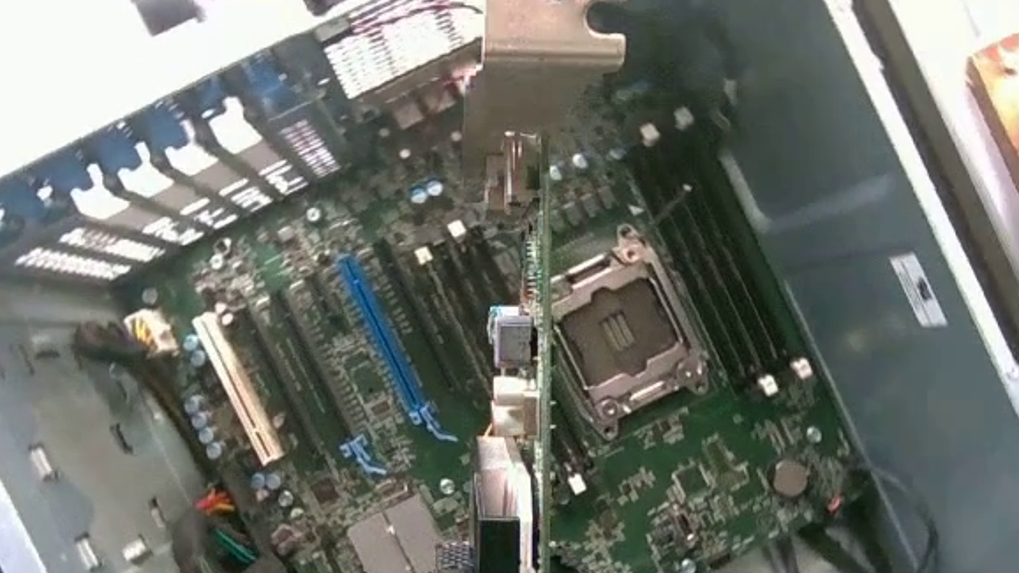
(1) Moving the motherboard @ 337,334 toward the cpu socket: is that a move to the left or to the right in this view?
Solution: right
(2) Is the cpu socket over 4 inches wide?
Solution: No.
